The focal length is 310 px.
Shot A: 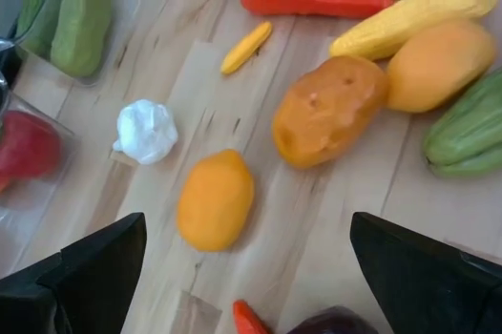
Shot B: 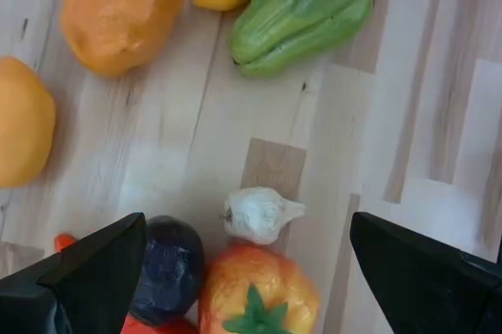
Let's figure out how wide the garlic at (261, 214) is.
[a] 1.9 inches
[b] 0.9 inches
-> [a] 1.9 inches
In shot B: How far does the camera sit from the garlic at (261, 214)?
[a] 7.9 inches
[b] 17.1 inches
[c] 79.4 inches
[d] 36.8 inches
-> [a] 7.9 inches
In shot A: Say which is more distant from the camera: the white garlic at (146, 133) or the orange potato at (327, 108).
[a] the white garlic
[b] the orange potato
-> [a] the white garlic
